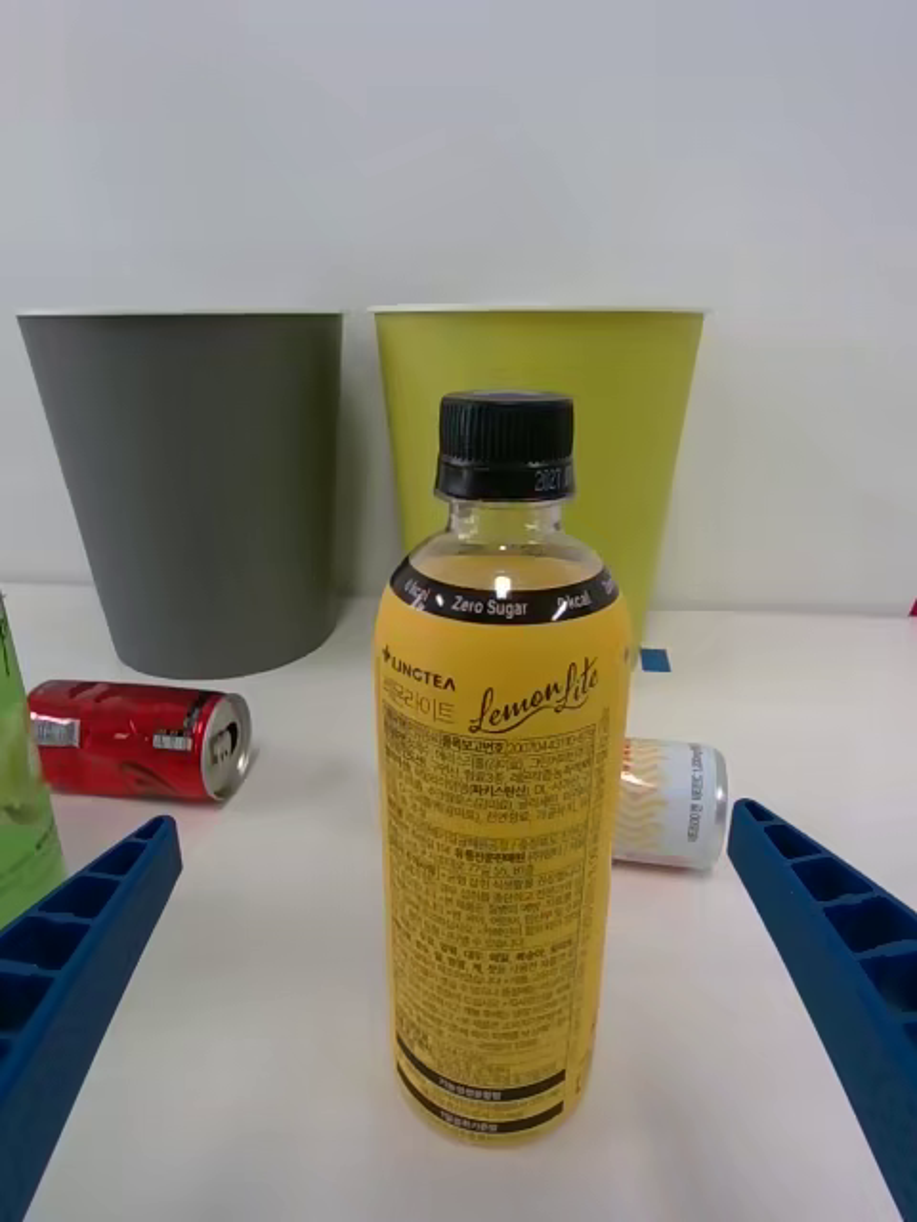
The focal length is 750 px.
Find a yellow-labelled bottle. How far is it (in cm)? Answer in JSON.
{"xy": [501, 673], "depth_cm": 15.6}
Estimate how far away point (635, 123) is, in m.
0.482
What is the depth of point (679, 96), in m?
0.474
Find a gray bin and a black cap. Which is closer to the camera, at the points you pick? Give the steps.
Gray bin: pixel (201, 489), depth ≈ 44.2 cm
Black cap: pixel (478, 443), depth ≈ 15.7 cm
Compare the depths: 15.7 < 44.2
Closer: black cap
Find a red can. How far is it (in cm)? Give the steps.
Location: (113, 739)
Edge pixels: (135, 795), (141, 684)
Apparent size = sqrt((141 - 135)^2 + (795 - 684)^2) = 111 px
Physical size ≈ 5.4 cm
Depth = focal length * physical size / apparent size = 750 * 5.4 / 111 = 36.5 cm
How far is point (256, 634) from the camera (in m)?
0.497
